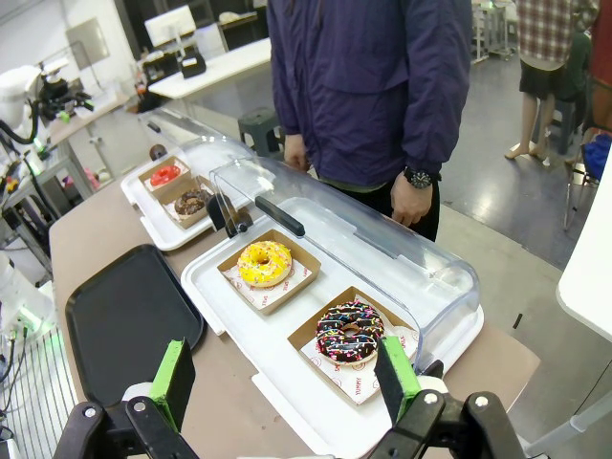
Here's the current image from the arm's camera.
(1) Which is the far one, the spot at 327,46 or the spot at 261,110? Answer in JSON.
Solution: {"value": "spot at 261,110"}
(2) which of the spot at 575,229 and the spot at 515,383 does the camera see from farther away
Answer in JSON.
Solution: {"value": "spot at 575,229"}
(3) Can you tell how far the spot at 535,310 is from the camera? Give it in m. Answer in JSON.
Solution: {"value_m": 1.26}
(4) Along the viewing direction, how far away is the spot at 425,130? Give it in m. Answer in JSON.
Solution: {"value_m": 0.54}
